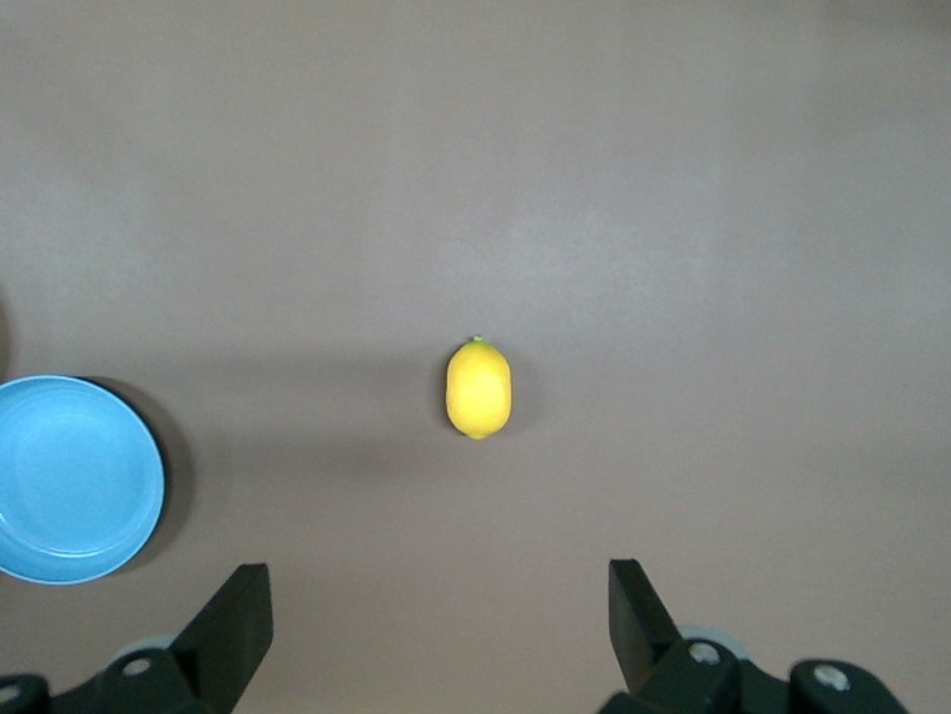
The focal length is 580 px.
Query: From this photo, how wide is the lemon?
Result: 0.055 m
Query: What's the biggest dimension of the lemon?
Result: 0.091 m
